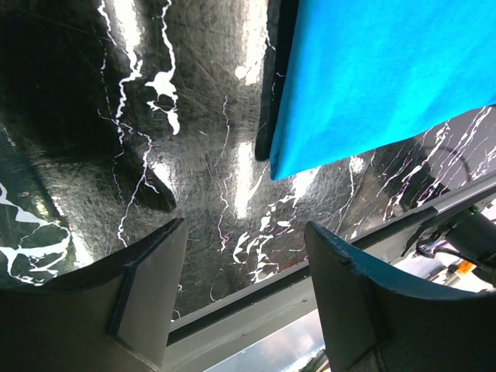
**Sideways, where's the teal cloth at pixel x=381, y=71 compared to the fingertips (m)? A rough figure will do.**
0.06 m right

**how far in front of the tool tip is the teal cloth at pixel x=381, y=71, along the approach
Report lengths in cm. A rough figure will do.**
5 cm

